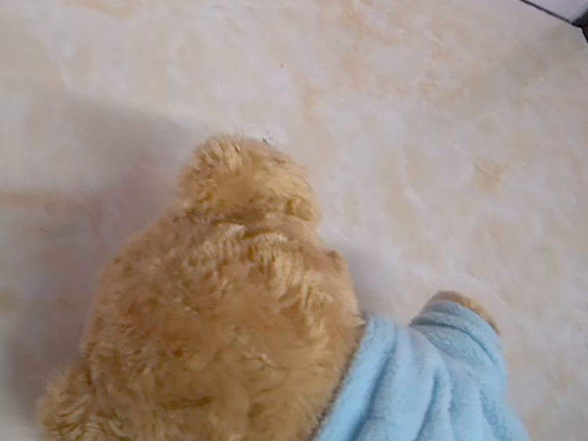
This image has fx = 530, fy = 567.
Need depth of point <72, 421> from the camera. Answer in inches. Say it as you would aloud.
Eight inches.
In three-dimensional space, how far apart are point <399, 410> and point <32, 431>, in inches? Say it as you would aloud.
Six inches.
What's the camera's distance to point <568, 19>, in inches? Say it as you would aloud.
Thirty-five inches.
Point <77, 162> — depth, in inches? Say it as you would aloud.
Eleven inches.
